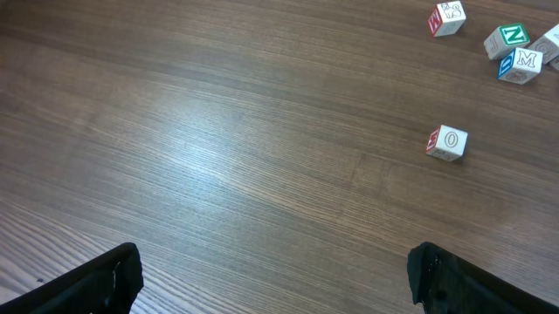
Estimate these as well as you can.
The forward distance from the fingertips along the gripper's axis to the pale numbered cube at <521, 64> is 299mm.
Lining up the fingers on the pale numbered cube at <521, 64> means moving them 303mm right and 23mm up.
